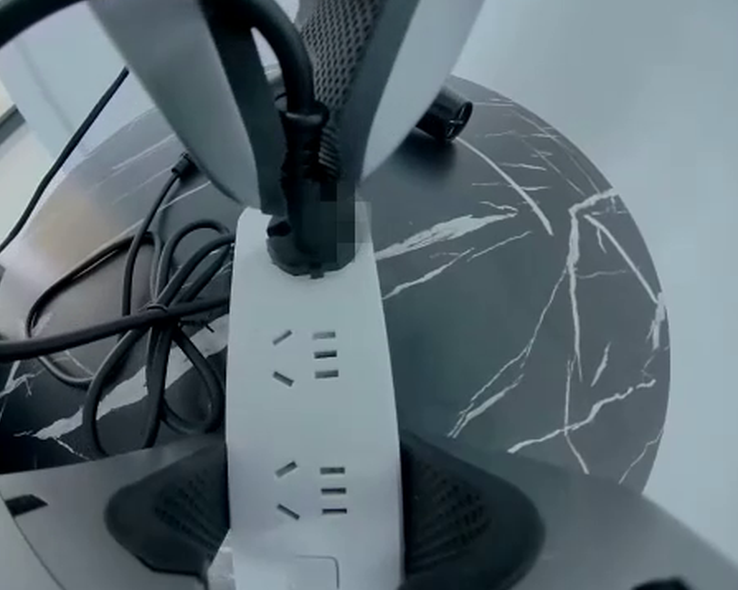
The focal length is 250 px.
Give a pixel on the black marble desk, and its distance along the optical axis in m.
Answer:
[540,295], 0.142 m

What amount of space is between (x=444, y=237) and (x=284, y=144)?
5.12 inches

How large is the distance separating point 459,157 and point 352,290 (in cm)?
18.7

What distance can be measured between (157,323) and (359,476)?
109 millimetres

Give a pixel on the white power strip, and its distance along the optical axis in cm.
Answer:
(304,425), 7.3 cm

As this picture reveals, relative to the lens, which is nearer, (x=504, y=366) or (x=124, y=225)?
(x=504, y=366)

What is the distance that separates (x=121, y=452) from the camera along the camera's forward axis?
75 mm

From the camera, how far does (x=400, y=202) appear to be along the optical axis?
16.9cm

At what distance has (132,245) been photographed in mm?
123

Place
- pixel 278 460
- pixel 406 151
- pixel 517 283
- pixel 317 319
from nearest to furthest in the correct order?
pixel 278 460 < pixel 317 319 < pixel 517 283 < pixel 406 151

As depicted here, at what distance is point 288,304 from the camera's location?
9.1 cm

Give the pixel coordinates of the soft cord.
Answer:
(20, 9)

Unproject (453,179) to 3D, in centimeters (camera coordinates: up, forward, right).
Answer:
(9.1, 18.9, 6.9)

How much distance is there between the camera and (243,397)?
75 mm

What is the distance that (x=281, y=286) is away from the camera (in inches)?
3.64

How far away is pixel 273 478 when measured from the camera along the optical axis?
64mm

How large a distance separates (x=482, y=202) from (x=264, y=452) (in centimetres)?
20.2

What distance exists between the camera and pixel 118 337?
10.0 cm

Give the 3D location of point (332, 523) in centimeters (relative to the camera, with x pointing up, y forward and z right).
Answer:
(-7.1, 6.0, -0.9)
